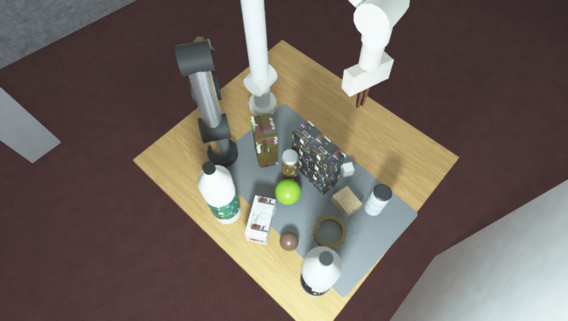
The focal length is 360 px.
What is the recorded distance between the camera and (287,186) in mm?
1073

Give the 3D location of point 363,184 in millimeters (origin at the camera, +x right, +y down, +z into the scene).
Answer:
(259, 77, 1157)

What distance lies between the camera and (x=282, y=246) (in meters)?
1.026

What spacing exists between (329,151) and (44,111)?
2.128m

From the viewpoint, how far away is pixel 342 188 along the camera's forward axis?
3.776 ft

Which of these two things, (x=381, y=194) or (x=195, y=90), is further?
(x=381, y=194)

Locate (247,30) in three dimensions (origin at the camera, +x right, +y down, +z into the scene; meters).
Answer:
(-0.098, -0.350, 0.955)

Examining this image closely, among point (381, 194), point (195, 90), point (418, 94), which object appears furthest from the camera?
point (418, 94)

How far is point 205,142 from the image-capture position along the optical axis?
1.045 meters

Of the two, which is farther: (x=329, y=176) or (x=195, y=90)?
(x=329, y=176)

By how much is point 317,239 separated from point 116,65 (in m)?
2.086

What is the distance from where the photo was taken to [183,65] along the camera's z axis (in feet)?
2.829

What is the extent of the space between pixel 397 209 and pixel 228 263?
1040 mm

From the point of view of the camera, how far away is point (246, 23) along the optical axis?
3.060ft

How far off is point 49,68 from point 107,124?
68.0cm

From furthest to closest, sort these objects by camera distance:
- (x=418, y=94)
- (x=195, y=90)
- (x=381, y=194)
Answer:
(x=418, y=94) → (x=381, y=194) → (x=195, y=90)

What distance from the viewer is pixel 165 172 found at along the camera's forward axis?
3.867 feet

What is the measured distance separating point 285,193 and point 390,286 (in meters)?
1.039

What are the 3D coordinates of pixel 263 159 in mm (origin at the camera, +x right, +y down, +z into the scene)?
(-65, -3, 1134)

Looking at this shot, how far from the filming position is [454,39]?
256.3 cm

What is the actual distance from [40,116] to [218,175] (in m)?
1.996

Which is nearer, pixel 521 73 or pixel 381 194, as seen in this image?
pixel 381 194

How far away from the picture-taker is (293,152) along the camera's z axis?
1059 mm
